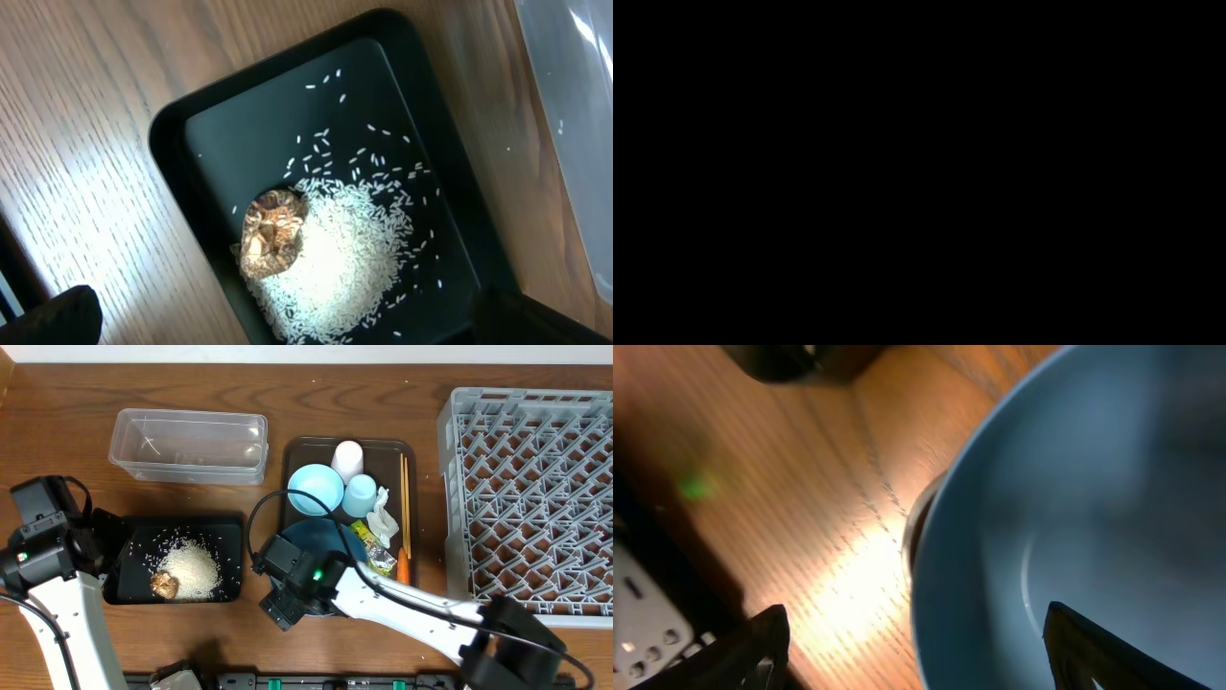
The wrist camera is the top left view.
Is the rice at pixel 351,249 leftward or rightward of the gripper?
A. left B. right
B
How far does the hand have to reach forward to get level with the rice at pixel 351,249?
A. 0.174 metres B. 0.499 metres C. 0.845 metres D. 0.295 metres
A
